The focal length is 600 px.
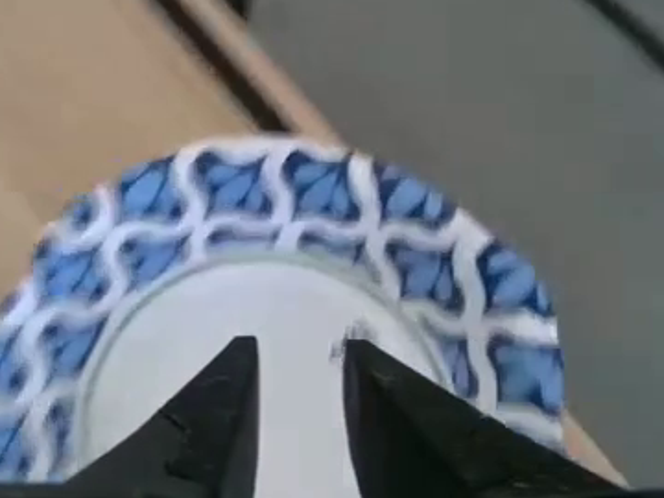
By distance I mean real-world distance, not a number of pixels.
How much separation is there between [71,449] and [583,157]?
4.797ft

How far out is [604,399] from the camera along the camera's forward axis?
1274 mm

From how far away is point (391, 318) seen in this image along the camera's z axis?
19.9 centimetres

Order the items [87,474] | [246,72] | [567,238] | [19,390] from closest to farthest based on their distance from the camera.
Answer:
1. [87,474]
2. [19,390]
3. [246,72]
4. [567,238]

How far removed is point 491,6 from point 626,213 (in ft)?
1.95

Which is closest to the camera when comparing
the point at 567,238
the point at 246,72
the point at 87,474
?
the point at 87,474

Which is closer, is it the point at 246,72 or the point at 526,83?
the point at 246,72

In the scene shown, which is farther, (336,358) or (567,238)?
(567,238)

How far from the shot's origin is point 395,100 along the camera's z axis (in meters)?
1.40

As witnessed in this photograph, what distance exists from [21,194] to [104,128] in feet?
0.16

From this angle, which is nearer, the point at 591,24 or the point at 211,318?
the point at 211,318

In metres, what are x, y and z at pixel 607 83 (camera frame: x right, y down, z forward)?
(0.652, -0.396, 1.546)

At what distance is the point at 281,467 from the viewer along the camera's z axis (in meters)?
0.20

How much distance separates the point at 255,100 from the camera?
0.30 meters

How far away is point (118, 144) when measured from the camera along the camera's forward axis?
0.27m

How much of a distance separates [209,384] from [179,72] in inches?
9.39

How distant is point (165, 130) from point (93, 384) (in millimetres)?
139

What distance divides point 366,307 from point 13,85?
201 mm

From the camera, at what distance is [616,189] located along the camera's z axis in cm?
144.8

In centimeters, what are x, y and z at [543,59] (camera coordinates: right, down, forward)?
(49.9, -45.4, 152.9)

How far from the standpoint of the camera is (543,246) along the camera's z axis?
1357mm

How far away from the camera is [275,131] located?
303 millimetres

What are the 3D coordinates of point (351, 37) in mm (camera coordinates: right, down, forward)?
(40, -497, 1435)
